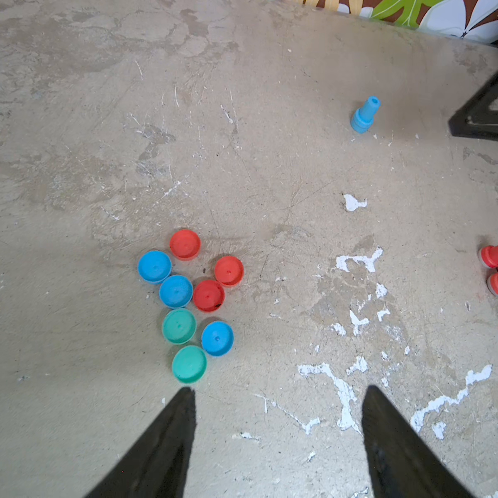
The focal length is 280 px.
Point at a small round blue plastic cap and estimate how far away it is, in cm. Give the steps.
Location: (217, 334)
Opposite edges: (201, 338), (233, 338)
Size in pixels = 233 - 201 = 32 px
Physical size ~ 2.6 cm
Depth = focal length * physical size / size in pixels = 280 * 2.6 / 32 = 22.8 cm
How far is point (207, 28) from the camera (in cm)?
36.1
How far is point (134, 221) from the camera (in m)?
0.250
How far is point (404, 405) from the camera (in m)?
0.258
